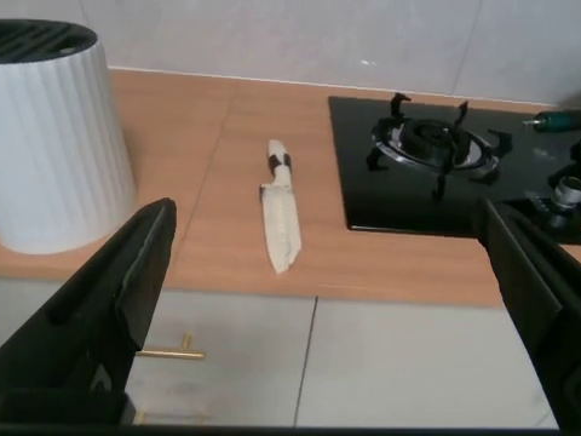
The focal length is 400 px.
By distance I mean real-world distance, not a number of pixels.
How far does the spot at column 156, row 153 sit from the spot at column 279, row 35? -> 0.401 m
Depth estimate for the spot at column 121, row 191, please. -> 0.453 m
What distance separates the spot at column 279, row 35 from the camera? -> 0.826 m
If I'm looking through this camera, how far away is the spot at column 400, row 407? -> 0.662 m
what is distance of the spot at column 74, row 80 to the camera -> 0.351 m
